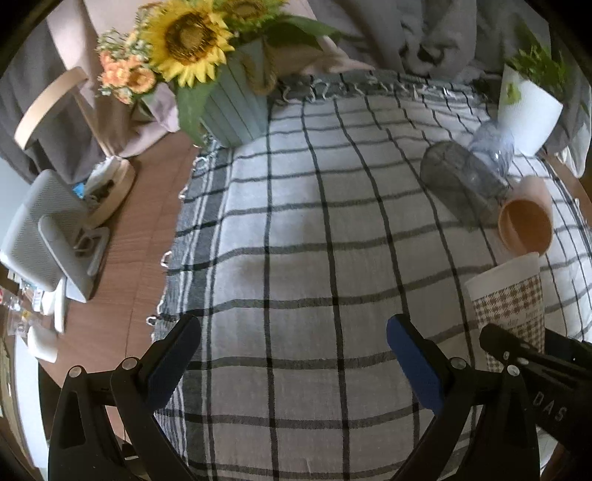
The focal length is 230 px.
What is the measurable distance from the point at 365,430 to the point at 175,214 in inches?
13.03

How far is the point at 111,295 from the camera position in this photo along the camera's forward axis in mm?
243

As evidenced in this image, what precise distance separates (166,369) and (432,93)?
1.845ft

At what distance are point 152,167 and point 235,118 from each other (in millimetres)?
231

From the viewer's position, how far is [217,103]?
244 mm

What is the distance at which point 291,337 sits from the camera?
18.0 centimetres

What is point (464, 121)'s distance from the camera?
285mm

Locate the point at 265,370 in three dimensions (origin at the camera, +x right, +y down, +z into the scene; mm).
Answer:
(-24, 99, 170)

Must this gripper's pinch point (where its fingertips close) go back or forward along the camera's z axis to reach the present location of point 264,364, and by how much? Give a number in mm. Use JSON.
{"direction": "forward", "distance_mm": 42}

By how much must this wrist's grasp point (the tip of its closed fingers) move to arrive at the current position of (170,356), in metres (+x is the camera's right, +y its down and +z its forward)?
(-0.047, 0.006, -0.059)

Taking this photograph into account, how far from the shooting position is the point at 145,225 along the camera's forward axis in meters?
0.291

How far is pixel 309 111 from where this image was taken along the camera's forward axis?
345 millimetres

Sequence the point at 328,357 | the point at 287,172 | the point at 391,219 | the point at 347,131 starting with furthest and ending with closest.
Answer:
1. the point at 347,131
2. the point at 287,172
3. the point at 391,219
4. the point at 328,357

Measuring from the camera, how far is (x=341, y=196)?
0.240 metres

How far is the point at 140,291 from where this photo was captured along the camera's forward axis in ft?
0.775

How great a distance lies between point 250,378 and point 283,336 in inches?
1.85

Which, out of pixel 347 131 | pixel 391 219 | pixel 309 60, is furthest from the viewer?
pixel 309 60

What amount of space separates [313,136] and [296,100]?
0.135 m

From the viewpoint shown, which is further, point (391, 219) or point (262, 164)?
point (262, 164)

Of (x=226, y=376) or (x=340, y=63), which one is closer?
(x=226, y=376)

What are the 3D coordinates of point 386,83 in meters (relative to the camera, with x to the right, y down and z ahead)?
(0.183, -0.331, 0.328)

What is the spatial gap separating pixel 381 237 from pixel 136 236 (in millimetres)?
333

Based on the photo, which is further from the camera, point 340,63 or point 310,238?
point 340,63

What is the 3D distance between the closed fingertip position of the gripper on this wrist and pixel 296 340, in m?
0.062

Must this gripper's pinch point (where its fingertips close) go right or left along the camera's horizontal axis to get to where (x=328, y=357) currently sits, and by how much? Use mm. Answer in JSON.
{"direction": "right", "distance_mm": 28}

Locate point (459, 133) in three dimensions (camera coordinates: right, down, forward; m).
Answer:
(0.282, -0.200, 0.269)

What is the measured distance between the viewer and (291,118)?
13.44 inches
